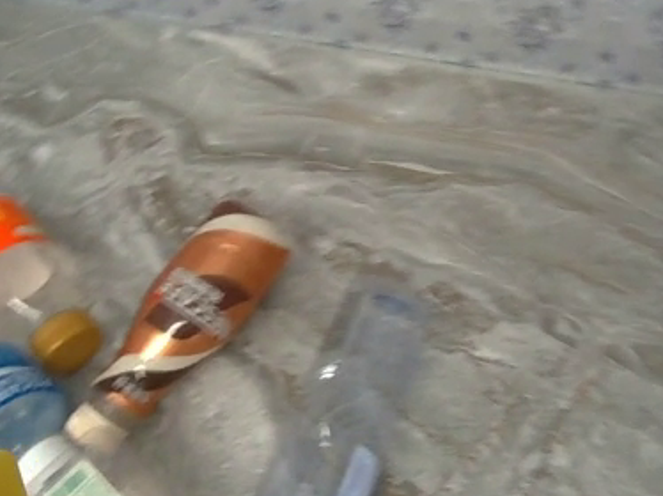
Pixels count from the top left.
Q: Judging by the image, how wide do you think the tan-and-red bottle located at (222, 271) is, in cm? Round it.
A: 5 cm
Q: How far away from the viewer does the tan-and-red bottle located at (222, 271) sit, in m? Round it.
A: 0.41 m
